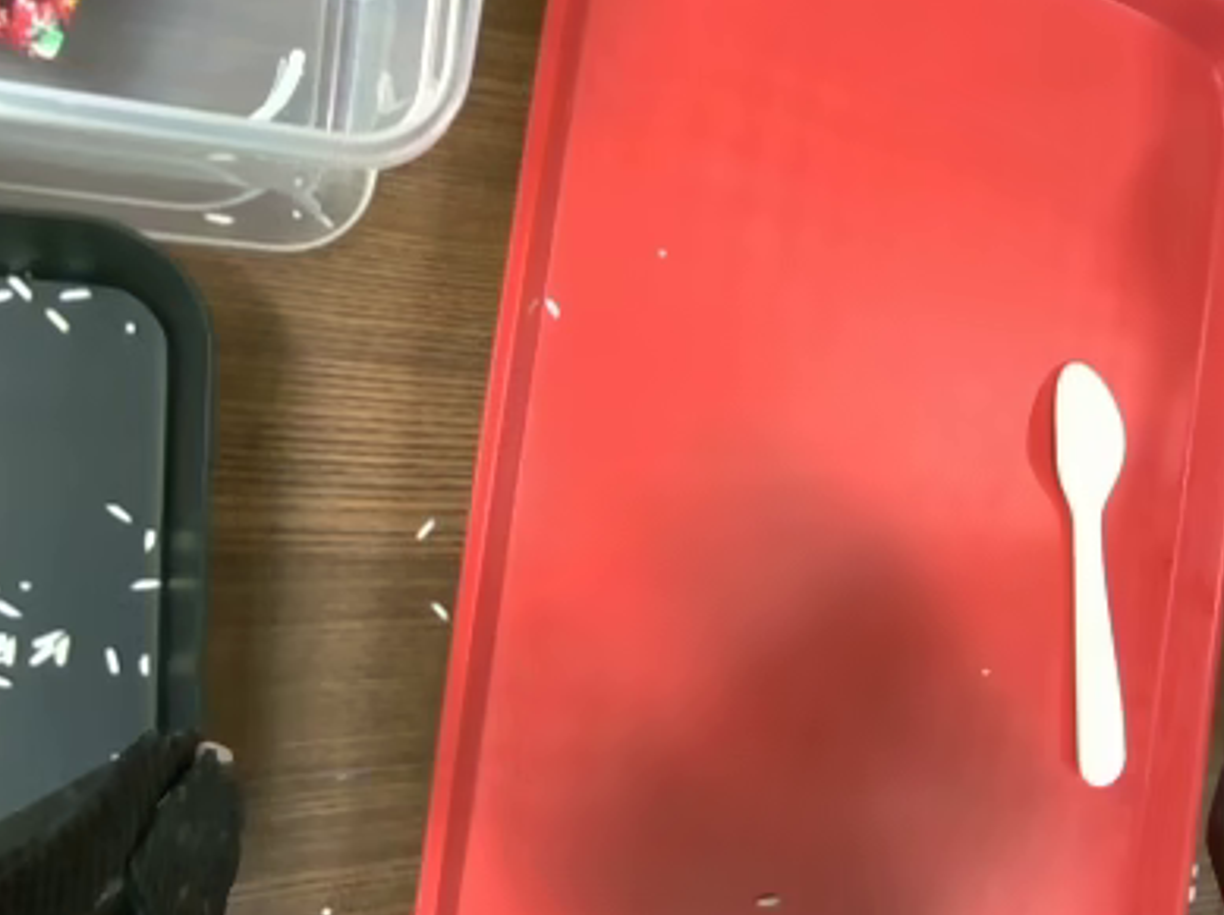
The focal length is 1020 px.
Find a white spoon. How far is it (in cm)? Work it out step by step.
Pixel: (1090, 438)
Endpoints: (1090, 369), (1090, 784)
Apparent size = 784 - 369 = 415 px
Actual size: about 15.6 cm
Distance = focal length * actual size / apparent size = 1020 * 15.6 / 415 = 38.3 cm
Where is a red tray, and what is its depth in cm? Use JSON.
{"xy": [901, 127], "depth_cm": 33.7}
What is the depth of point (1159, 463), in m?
0.397
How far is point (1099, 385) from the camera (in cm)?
37.3
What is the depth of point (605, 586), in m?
0.296
